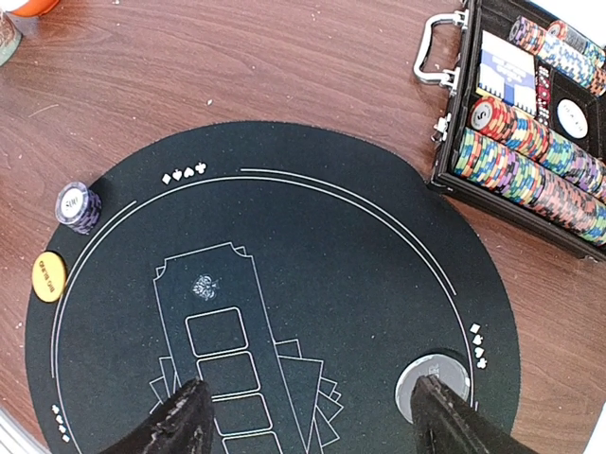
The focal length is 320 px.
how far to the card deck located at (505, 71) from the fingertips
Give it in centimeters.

roughly 32.0 cm

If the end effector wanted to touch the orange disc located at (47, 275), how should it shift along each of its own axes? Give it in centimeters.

left 25.2 cm, then down 5.3 cm, then forward 13.6 cm

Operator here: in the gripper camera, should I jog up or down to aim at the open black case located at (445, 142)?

up

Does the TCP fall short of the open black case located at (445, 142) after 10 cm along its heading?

yes

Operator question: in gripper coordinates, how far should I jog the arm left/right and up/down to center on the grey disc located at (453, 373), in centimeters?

right 11.5 cm, then down 11.0 cm

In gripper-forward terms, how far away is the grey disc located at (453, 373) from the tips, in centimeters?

roughly 9.3 cm

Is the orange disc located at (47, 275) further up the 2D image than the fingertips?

yes

